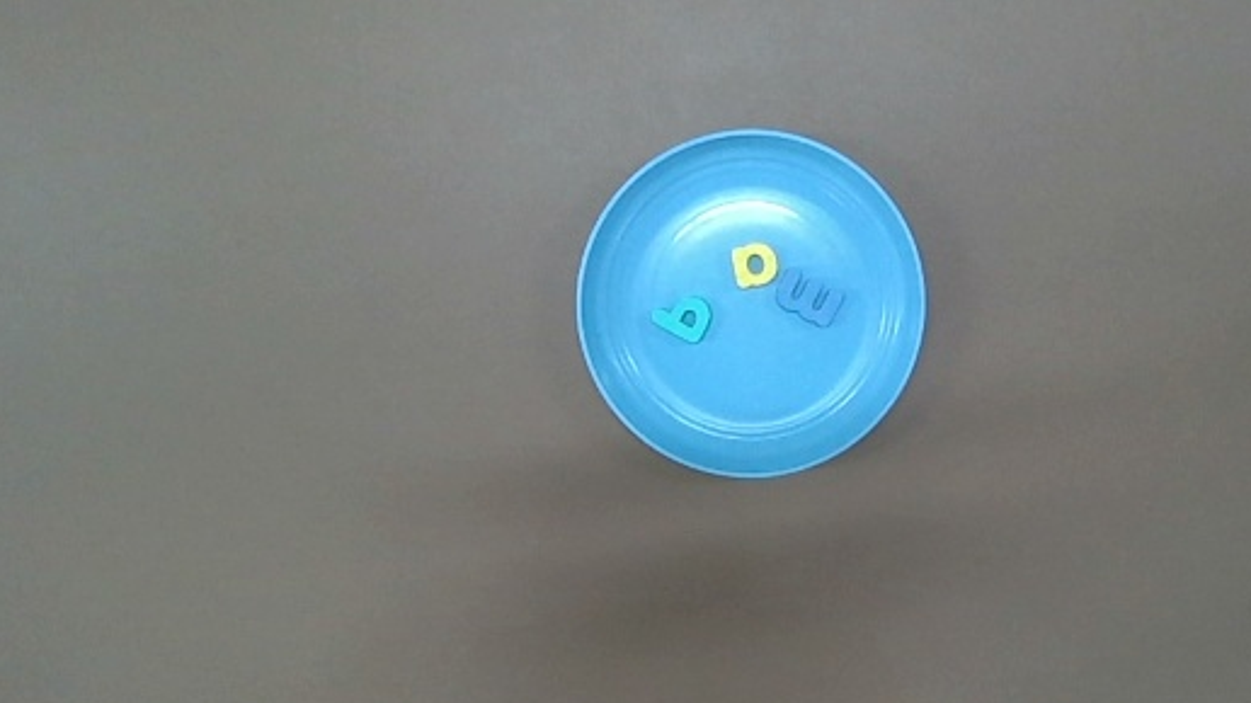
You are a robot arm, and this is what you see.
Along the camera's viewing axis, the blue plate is 560 millimetres out.
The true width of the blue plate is 198 millimetres.
